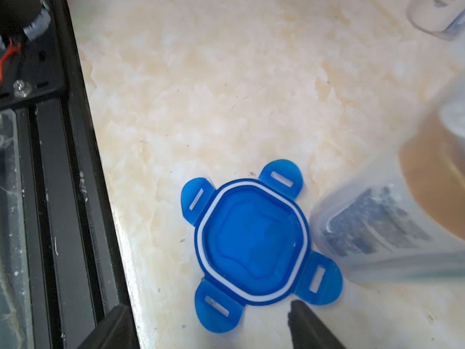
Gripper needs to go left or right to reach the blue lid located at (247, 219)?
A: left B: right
B: right
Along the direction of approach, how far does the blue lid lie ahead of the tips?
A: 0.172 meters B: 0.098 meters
B: 0.098 meters
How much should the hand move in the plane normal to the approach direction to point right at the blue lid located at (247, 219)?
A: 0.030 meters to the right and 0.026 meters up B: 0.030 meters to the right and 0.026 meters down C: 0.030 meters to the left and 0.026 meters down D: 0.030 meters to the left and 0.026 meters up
B: 0.030 meters to the right and 0.026 meters down
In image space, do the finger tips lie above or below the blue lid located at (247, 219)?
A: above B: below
B: below
